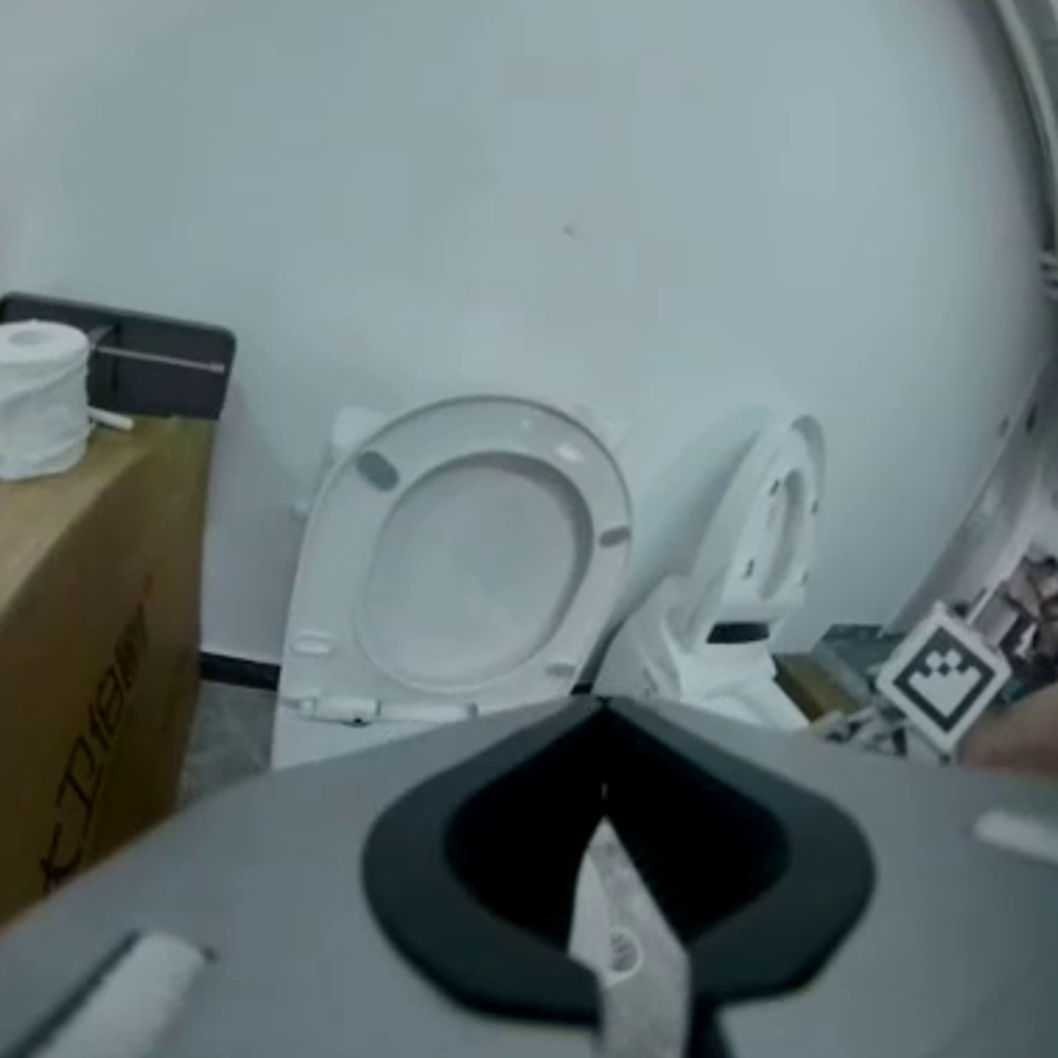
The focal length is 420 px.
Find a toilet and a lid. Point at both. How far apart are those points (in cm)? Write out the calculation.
Toilet: pixel (468, 533), depth ≈ 42.8 cm
Lid: pixel (754, 555), depth ≈ 82.2 cm
Offset in the image plane ≈ 46.4 cm
Depth offset = 82.2 - 42.8 = 39.4 cm
Total distance = √(offset in the image plane² + depth offset²) = √(46.4² + 39.4²) = 60.9 cm
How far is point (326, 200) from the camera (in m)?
0.439
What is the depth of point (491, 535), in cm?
44.0
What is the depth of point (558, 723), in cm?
9.3
